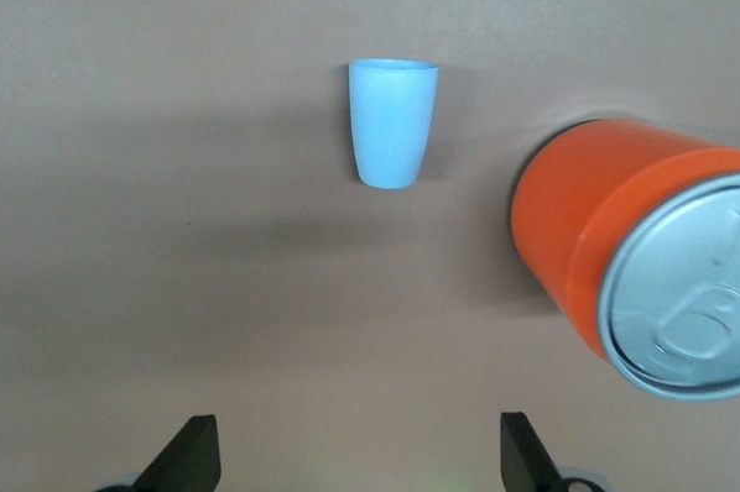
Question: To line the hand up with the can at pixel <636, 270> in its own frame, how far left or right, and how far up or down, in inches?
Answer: Right 6.6 in, up 1.1 in

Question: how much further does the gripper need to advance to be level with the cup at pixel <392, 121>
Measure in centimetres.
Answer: 25.3 cm

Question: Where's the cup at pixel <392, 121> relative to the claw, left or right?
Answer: Right

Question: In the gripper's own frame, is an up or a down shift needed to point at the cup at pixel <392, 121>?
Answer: Up

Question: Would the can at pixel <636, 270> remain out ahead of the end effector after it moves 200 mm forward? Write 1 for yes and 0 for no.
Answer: 0

